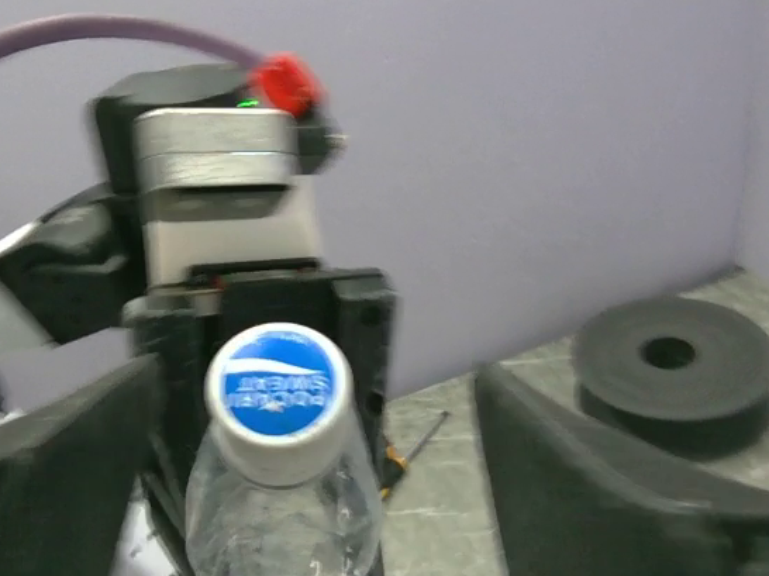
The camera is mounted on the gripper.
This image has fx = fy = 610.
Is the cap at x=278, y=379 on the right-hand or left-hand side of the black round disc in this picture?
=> left
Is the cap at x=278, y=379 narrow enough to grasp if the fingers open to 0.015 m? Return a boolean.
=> False
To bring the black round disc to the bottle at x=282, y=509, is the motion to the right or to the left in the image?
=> left
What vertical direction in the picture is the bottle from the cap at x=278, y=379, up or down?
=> down
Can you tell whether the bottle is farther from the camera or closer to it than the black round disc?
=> closer
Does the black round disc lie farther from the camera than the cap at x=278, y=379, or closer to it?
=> farther
